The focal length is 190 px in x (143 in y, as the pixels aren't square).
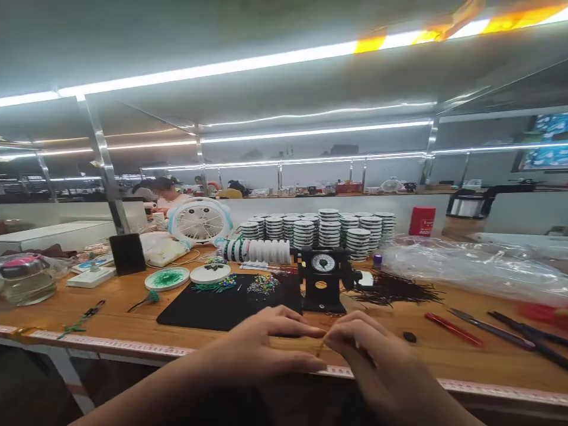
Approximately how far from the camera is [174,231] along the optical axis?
0.725m

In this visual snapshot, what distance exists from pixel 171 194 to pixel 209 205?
3.576ft

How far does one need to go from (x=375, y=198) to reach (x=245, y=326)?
35.73 inches

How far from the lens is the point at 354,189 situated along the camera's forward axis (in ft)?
10.640

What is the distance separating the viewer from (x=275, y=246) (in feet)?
1.839

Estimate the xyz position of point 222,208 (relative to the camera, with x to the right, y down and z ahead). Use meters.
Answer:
(-0.270, -0.024, 0.779)

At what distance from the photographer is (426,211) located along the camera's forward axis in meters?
0.797

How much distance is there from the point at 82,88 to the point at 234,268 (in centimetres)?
73.3

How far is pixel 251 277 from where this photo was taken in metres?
0.541

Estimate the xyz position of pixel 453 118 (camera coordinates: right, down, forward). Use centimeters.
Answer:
(83.7, -63.2, 105.3)

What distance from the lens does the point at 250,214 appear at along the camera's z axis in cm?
82.8

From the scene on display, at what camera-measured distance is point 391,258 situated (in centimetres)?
59.8

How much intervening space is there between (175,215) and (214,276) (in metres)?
0.383

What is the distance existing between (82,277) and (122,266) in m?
0.107

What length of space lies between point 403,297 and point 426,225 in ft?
1.566

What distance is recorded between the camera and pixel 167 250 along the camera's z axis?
0.627 m

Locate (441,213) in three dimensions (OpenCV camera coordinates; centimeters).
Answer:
(63.4, 0.3, 86.6)

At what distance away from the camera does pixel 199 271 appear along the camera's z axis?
1.834 ft
